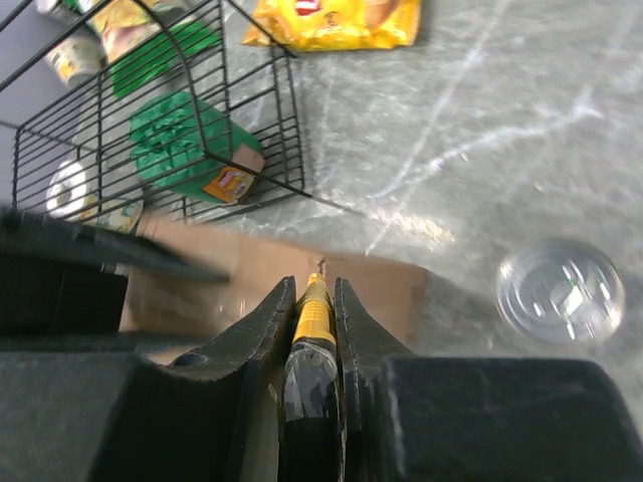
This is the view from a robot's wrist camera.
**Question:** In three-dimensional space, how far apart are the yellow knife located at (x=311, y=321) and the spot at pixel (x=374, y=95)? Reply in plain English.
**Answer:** That's roughly 40.7 centimetres.

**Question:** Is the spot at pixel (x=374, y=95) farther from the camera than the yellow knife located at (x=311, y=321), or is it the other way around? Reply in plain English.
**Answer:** the spot at pixel (x=374, y=95)

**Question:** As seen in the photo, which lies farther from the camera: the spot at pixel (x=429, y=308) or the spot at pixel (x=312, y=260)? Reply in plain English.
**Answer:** I'd go with the spot at pixel (x=429, y=308).

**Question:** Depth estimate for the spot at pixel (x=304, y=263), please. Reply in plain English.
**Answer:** It's 22.5 centimetres away.

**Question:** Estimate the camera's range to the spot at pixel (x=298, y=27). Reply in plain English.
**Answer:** About 49.1 centimetres from the camera.

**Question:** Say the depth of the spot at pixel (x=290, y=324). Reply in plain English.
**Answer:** The depth is 11.1 centimetres.

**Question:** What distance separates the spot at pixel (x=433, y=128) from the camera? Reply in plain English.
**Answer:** Maybe 41.9 centimetres.

